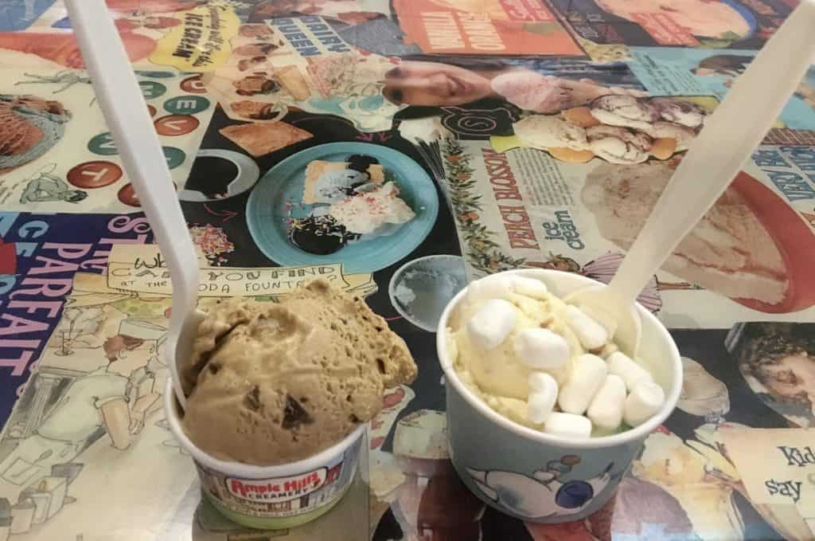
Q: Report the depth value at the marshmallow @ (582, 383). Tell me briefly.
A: Roughly 340 mm.
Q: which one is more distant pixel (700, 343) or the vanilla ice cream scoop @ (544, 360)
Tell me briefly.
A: pixel (700, 343)
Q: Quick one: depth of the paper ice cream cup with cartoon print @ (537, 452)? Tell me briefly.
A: Depth: 334 mm.
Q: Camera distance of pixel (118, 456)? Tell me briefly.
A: Roughly 377 mm.
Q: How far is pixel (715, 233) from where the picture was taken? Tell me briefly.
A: 501 mm, roughly.
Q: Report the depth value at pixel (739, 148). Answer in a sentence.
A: That's 318 mm.
